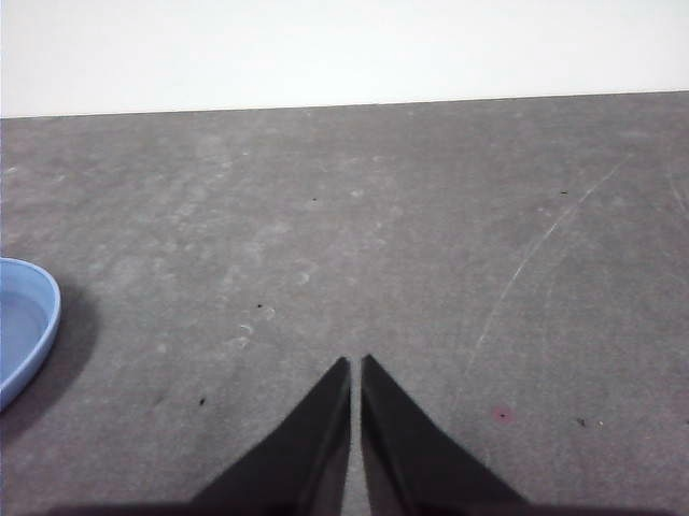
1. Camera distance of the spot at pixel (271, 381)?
About 27.3 cm
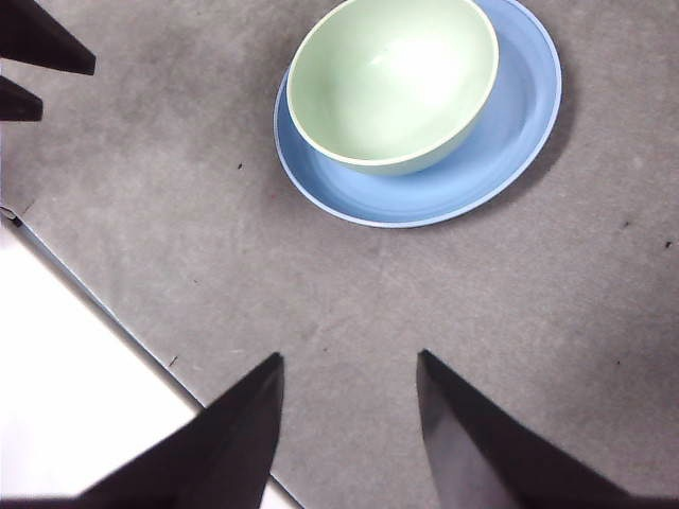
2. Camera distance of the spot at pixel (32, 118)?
About 24.0 cm
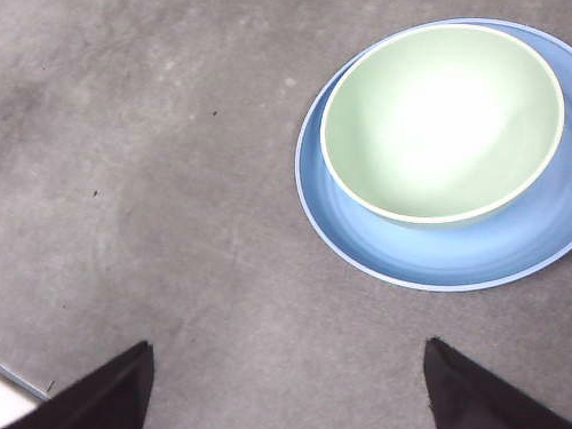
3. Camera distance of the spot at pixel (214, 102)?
About 44.3 cm
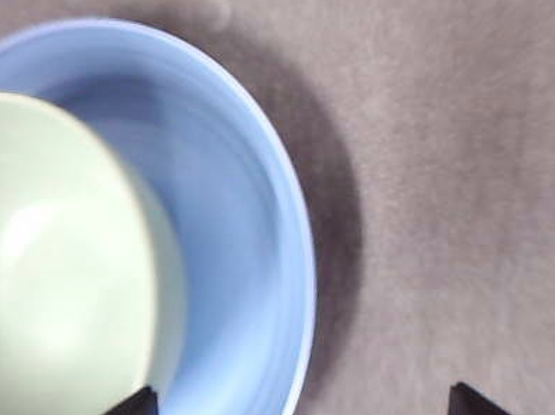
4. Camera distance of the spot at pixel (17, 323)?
About 26.7 cm
